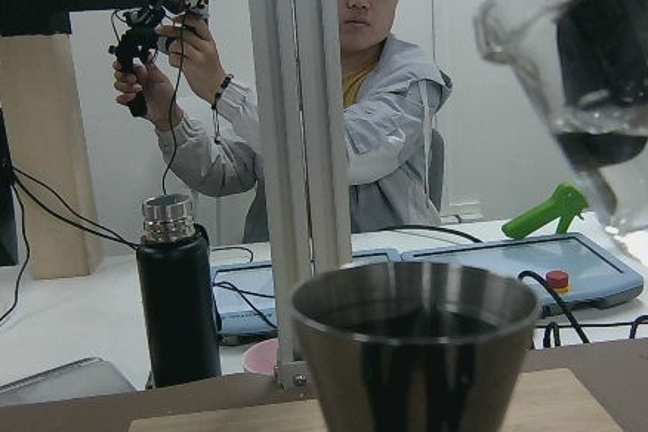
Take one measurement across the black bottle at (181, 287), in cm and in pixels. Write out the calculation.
Physical span ≈ 6.6 cm
Edge pixels: (142, 293), (210, 284)
Span in pixels = √((210 − 142)² + (293 − 284)²) = 69 px
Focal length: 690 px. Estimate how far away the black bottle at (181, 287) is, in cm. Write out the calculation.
Distance = focal length × physical span ÷ span in pixels = 690 × 6.6 ÷ 69 = 66.0 cm
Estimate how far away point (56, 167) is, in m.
1.107
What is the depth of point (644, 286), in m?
0.963
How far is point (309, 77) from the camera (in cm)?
49.6
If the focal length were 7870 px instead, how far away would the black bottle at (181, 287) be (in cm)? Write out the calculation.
Distance = focal length × physical span ÷ span in pixels = 7870 × 6.6 ÷ 69 = 752.8 cm
